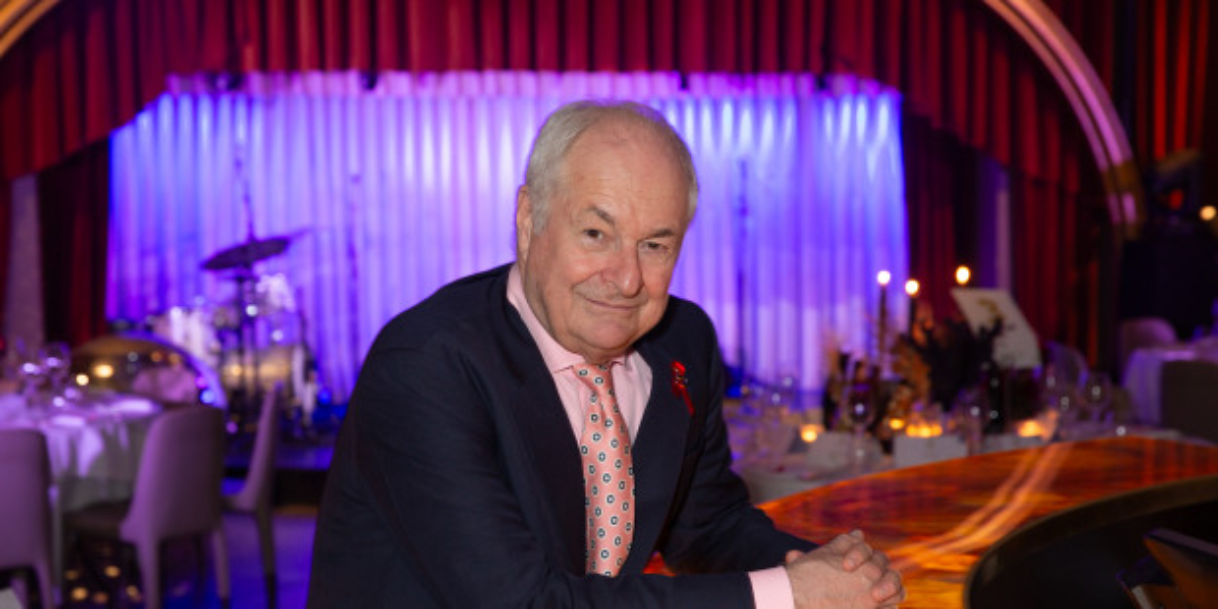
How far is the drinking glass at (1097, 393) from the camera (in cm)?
417.2
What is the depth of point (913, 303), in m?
4.268
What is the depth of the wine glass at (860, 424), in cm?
372.5
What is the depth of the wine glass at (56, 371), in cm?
564.1
